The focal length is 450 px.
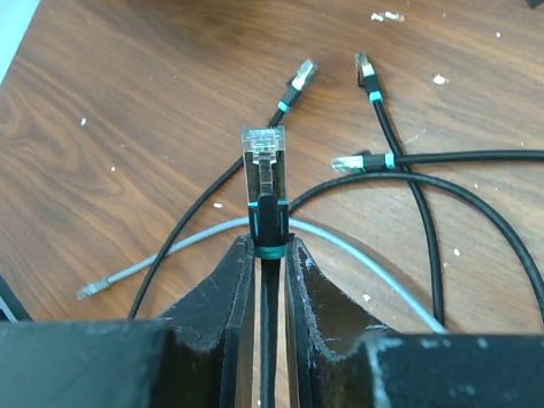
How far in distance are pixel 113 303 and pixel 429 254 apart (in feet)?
0.996

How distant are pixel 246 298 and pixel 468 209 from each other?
0.777ft

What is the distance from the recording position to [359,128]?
33.8cm

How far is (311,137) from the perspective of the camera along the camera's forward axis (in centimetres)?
35.8

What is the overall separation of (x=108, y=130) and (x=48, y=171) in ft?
0.353

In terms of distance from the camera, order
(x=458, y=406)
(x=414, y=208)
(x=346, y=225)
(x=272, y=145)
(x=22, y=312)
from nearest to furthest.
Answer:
(x=458, y=406)
(x=272, y=145)
(x=414, y=208)
(x=346, y=225)
(x=22, y=312)

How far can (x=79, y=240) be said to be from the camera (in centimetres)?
48.5

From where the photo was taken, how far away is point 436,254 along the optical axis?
29.0cm

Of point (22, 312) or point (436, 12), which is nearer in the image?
point (436, 12)

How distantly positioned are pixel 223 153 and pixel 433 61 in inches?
7.39

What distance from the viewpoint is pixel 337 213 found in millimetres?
336

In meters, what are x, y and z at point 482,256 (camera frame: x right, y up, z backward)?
(0.131, -0.033, -0.280)

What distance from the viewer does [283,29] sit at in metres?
0.391

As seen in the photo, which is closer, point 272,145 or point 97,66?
point 272,145

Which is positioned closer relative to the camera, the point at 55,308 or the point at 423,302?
the point at 423,302

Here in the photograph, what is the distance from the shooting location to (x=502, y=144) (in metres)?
0.284

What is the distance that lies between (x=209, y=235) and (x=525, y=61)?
268mm

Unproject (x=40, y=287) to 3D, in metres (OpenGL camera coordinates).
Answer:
(-0.259, -0.094, -0.507)

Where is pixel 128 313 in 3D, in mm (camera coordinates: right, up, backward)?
(-135, -102, -429)

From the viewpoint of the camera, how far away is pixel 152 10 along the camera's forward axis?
490mm

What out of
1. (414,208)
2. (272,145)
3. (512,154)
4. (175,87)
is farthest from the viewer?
(175,87)

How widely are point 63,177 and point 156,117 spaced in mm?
151

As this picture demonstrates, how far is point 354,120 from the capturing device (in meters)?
0.341
